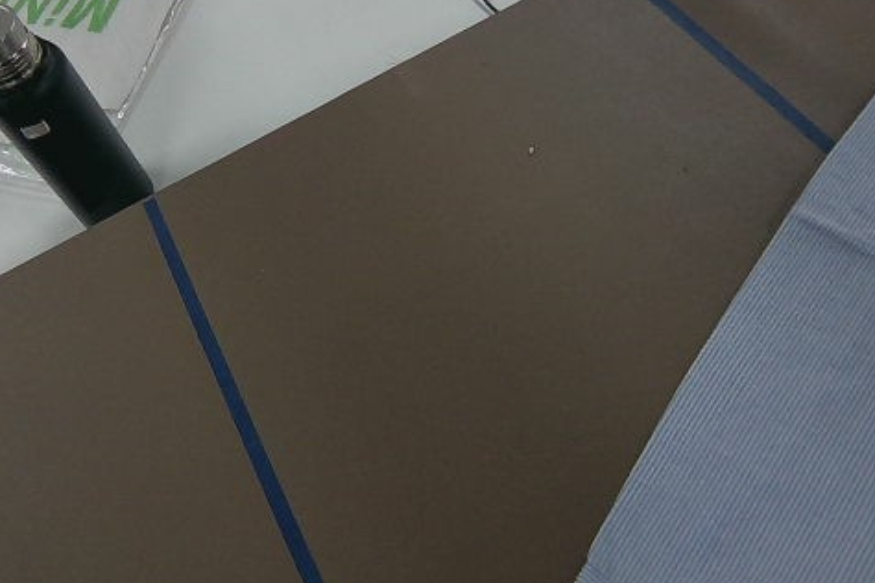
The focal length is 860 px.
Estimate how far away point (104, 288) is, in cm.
59.9
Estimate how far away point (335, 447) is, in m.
0.502
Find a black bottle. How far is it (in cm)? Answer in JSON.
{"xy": [30, 89], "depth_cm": 59.7}
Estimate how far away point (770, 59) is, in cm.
58.4
